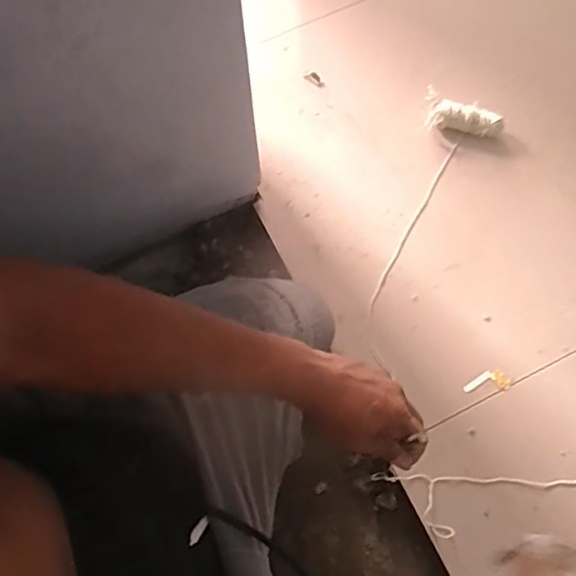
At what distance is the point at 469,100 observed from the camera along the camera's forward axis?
79.0 centimetres

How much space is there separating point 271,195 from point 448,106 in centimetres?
26.7

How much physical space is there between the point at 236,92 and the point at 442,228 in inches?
13.57

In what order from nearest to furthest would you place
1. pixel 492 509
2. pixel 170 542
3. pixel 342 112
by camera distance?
pixel 170 542 < pixel 492 509 < pixel 342 112

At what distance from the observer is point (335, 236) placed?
2.444 ft

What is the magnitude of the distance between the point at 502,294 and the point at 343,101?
348mm

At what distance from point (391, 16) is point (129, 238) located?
0.515m

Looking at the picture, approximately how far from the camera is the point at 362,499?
0.670m

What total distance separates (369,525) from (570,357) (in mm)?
315

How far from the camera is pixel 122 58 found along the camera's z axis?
17.85 inches

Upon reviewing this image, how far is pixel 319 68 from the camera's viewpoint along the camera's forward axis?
0.819m

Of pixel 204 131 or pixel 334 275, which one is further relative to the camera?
pixel 334 275

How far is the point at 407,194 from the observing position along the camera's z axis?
0.757 metres

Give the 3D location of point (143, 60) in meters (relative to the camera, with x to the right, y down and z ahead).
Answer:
(-0.119, -0.187, 0.463)

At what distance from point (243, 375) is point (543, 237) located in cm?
49.1

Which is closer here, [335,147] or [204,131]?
[204,131]

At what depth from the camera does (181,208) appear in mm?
693

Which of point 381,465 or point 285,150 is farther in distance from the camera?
point 285,150

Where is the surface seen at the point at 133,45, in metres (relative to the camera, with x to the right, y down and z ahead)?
(-0.122, -0.192, 0.446)

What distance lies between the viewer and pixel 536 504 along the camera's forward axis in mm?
625

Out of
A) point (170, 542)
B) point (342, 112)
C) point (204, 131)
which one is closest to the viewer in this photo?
point (170, 542)

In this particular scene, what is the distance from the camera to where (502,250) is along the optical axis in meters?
0.730

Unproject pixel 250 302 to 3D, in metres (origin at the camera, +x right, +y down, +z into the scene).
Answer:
(-0.040, 0.015, 0.597)
